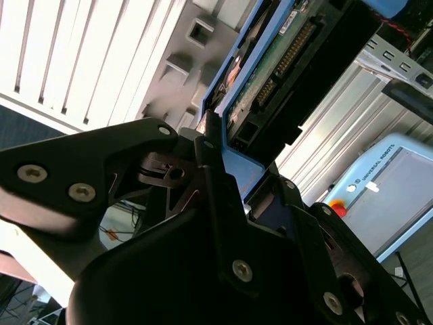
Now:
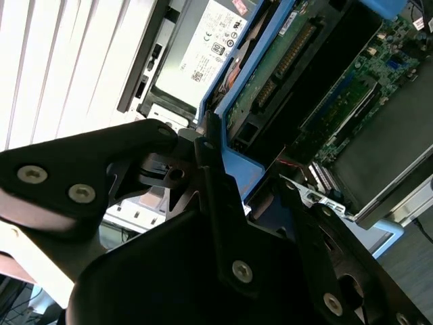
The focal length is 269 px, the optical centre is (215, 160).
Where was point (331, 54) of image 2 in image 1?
moved
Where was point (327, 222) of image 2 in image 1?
on the gripper
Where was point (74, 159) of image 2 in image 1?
on the gripper
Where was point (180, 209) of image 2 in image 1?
on the gripper
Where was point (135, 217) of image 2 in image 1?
hidden
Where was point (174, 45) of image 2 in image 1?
out of view
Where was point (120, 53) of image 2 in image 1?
out of view
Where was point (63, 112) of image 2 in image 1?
[89, 17]
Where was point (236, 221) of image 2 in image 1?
on the gripper
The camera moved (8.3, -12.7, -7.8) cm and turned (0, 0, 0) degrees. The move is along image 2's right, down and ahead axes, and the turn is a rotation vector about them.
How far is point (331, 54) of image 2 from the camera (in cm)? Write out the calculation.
Match in image 1: it moved, so can't triangulate
Depth ≈ 11.3 cm
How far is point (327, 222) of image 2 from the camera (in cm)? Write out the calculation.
Match in image 1: it moves with the camera, so can't triangulate
Depth ≈ 11.3 cm
